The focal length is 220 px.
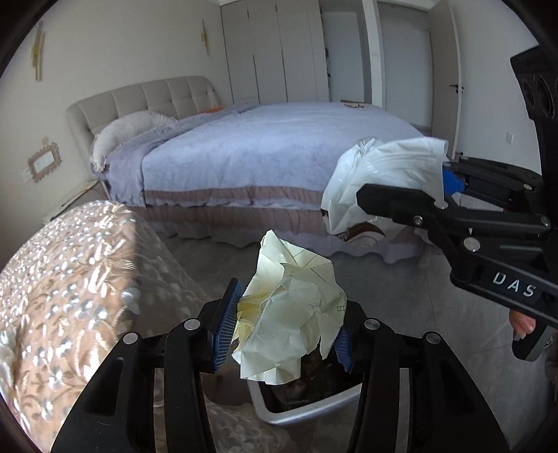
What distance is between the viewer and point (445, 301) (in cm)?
61.3

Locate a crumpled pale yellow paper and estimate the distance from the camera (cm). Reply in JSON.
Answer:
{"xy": [289, 313], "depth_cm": 8.5}

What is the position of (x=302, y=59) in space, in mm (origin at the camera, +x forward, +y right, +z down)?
(2266, 303, -2430)

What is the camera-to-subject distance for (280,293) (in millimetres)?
88

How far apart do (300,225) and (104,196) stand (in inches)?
48.17

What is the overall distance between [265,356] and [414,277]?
2.802ft

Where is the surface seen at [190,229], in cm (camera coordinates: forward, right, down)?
(102.5, -45.4, -2.2)

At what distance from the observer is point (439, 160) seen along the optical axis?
0.265 ft

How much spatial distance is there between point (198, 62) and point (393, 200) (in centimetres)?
302.8

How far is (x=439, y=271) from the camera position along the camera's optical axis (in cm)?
72.6

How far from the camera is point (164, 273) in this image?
0.217 m

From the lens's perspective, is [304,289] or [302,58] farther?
[302,58]

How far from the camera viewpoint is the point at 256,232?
909 mm

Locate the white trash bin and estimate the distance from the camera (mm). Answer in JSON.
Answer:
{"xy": [303, 408], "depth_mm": 244}

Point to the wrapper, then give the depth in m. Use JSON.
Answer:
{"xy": [376, 174], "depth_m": 0.103}

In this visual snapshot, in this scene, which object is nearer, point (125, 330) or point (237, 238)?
point (125, 330)

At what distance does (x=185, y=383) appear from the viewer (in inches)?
1.81

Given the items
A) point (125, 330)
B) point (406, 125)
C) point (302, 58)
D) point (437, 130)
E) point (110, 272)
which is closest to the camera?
point (125, 330)

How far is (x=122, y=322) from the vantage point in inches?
4.50

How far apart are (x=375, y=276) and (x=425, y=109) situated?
362.9cm
